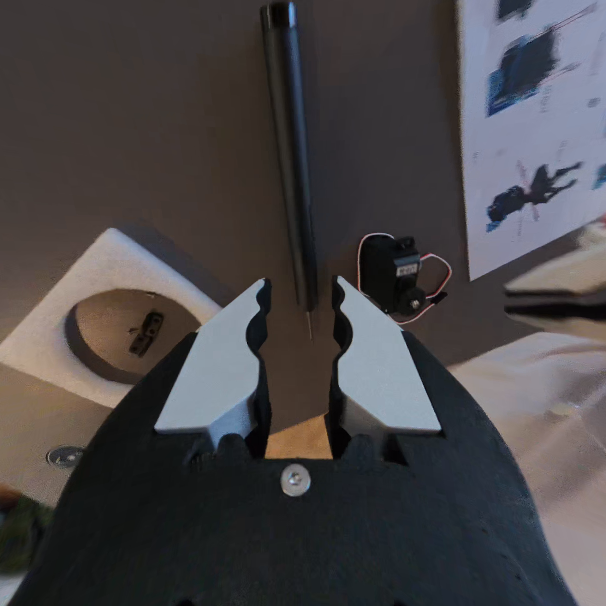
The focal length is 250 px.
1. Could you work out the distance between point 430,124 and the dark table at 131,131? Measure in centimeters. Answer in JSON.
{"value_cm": 17.0}
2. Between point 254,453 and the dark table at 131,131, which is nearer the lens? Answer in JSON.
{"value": "dark table at 131,131"}
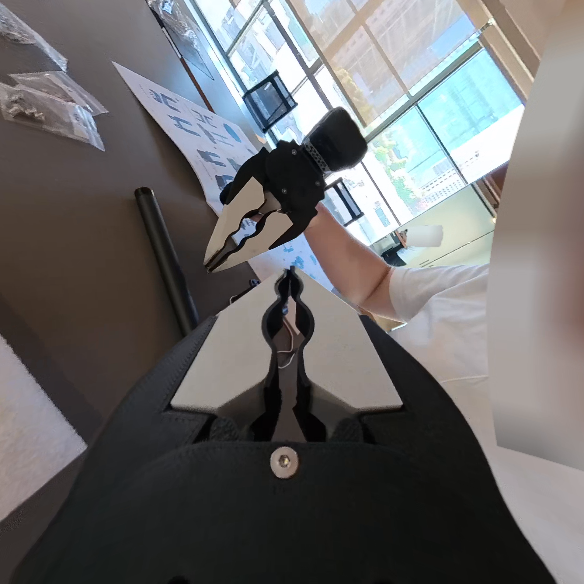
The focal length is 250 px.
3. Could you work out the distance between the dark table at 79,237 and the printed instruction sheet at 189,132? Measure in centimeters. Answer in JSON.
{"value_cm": 26.4}
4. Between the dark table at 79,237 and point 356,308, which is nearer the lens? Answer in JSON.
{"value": "dark table at 79,237"}
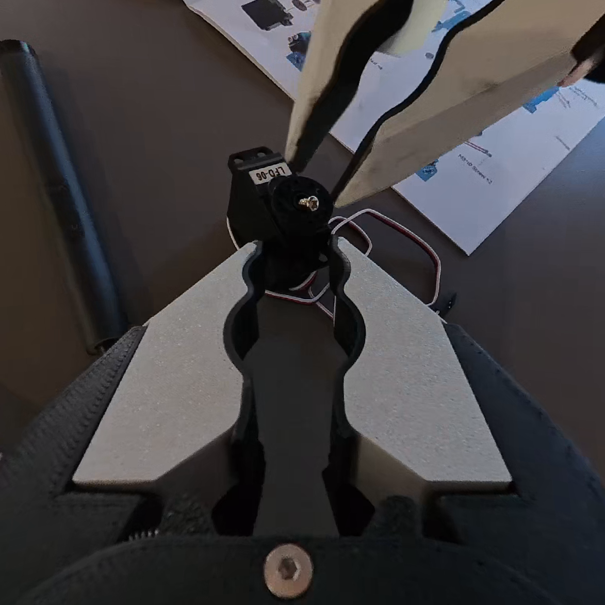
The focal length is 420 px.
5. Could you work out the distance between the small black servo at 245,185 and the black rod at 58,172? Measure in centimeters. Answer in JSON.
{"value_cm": 8.1}
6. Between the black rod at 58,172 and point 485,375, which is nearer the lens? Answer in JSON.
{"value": "point 485,375"}
